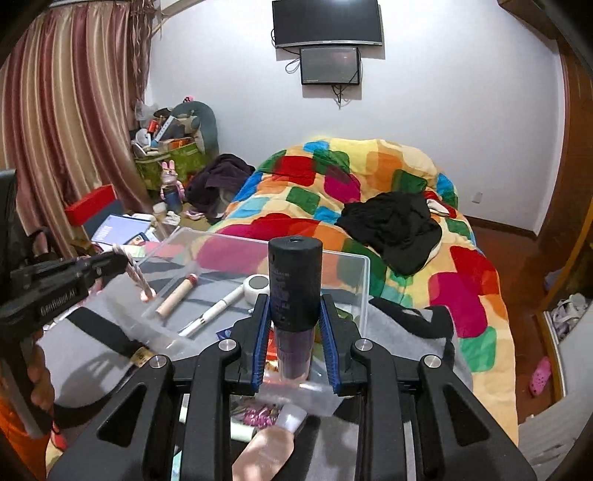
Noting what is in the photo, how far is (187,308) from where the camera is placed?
272 millimetres

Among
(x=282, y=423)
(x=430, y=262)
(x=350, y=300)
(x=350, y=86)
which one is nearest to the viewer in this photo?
(x=282, y=423)

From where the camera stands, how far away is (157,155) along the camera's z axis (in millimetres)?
1462

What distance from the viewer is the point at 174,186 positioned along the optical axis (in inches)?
41.46

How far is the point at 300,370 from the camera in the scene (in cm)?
12.3

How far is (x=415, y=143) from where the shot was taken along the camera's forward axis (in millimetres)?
1355

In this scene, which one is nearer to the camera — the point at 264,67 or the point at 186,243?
the point at 186,243

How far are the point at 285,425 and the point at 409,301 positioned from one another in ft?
1.313

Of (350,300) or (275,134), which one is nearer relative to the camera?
(350,300)

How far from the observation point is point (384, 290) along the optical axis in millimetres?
468

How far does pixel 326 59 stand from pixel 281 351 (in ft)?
5.378

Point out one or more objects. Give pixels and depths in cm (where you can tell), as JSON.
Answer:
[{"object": "black cap", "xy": [294, 281], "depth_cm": 10.1}, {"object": "pink tube", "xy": [267, 444]}]

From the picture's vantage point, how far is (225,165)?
98.7 cm

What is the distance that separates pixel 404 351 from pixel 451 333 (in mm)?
74

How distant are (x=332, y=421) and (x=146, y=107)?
7.728 feet

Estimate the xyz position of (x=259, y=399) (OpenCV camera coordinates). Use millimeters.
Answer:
(-29, 139, 171)

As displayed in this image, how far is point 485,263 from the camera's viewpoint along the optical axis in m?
0.453

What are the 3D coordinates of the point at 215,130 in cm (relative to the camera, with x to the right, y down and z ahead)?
(-60.4, -92.3, 160.0)
